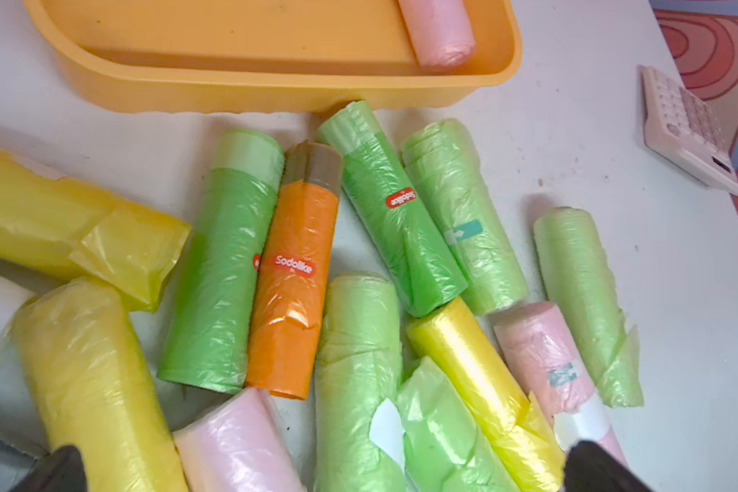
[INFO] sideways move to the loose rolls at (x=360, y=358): Right by 0.024 m
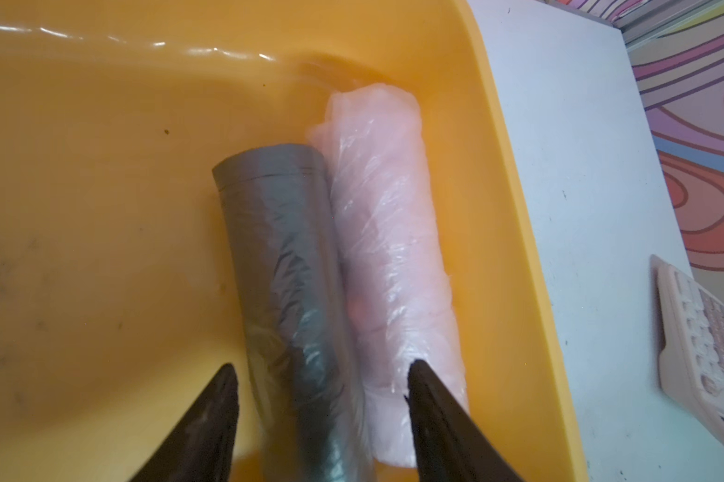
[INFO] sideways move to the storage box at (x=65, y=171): Left by 0.097 m
